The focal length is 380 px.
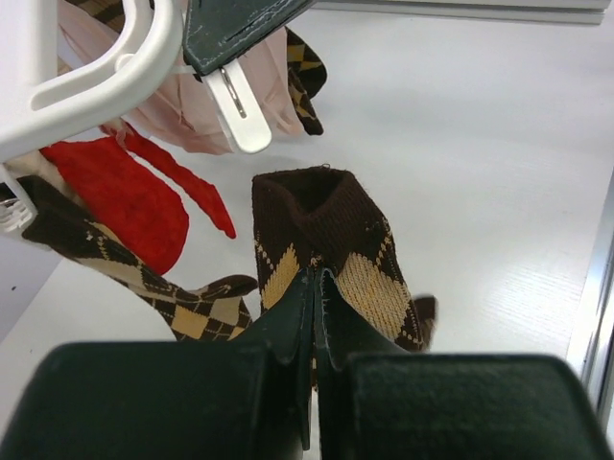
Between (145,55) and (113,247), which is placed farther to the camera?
(113,247)

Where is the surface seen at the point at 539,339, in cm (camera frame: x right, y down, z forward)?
(23.6, 11.3, 38.4)

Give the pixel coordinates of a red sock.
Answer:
(120, 196)

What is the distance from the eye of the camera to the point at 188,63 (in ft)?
0.47

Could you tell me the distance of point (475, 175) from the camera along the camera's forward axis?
484mm

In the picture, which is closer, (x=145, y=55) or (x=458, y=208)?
(x=145, y=55)

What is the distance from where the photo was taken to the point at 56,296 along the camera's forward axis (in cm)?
58.1

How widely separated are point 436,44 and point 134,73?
1.956 feet

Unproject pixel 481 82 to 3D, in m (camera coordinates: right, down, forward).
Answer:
(0.249, -0.217, 0.546)

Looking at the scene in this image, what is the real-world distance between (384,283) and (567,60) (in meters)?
0.57

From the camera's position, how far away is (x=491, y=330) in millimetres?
400

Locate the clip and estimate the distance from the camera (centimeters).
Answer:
[235, 109], 14.6 centimeters

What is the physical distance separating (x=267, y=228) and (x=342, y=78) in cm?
54.2

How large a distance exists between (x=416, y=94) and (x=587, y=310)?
366mm

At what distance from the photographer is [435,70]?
57.9cm

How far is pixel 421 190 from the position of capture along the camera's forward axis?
0.49 metres

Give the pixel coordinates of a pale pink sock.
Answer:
[187, 115]

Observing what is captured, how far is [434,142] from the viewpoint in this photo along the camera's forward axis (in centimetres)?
52.3

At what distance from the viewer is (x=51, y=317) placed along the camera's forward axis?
56.6cm

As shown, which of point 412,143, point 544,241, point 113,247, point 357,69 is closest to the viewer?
point 113,247
